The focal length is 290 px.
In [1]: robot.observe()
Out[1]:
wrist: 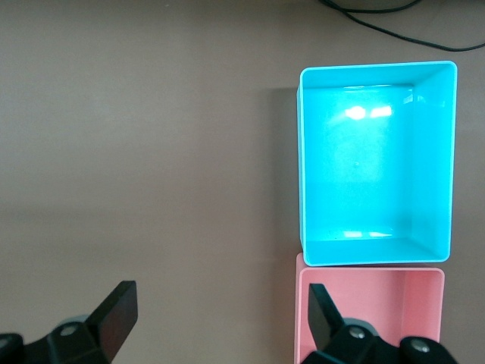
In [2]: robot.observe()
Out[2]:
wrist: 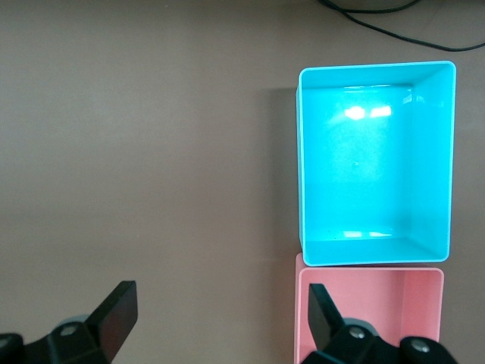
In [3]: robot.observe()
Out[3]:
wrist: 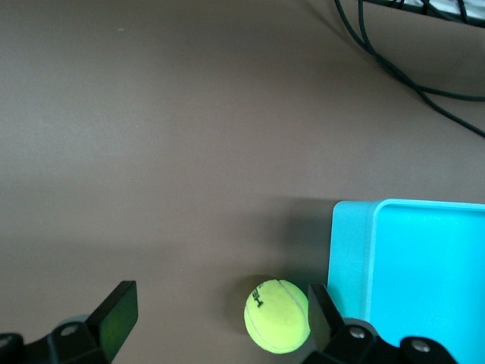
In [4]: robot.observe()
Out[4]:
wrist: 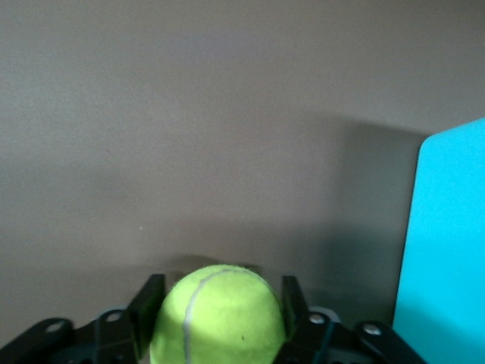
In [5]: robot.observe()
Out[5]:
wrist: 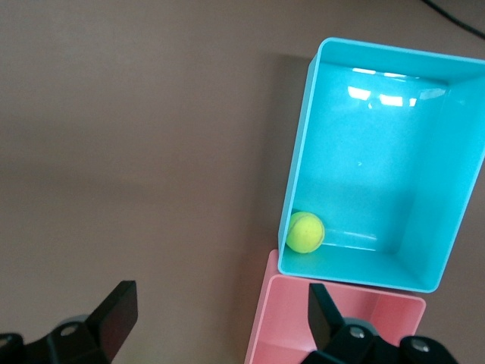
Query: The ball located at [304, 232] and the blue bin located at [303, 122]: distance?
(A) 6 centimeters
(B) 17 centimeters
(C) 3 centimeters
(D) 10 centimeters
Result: B
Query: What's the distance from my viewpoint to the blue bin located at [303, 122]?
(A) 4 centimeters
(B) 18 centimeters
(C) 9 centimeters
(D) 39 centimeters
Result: D
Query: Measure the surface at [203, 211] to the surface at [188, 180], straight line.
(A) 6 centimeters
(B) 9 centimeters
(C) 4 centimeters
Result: A
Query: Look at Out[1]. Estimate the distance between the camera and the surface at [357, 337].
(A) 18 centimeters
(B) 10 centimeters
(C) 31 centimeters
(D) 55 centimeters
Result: B
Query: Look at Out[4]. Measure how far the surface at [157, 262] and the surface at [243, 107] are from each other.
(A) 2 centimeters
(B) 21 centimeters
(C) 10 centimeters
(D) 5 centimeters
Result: C
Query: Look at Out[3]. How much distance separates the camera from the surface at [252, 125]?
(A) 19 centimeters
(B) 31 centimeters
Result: B
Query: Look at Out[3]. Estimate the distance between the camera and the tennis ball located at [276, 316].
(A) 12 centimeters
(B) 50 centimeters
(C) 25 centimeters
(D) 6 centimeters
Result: C
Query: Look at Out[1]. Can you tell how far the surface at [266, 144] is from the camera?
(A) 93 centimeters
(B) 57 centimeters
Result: B
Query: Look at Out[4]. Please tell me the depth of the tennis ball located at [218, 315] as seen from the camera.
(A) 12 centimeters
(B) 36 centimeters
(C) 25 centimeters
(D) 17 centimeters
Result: A
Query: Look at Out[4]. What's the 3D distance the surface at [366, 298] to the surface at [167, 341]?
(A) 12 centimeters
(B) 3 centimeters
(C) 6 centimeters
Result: A
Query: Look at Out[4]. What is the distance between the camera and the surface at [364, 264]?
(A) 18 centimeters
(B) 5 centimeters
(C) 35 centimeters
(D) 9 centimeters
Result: A
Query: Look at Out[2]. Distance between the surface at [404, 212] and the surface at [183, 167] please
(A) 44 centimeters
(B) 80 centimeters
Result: A
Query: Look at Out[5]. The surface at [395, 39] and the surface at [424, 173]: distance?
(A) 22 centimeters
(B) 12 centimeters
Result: A
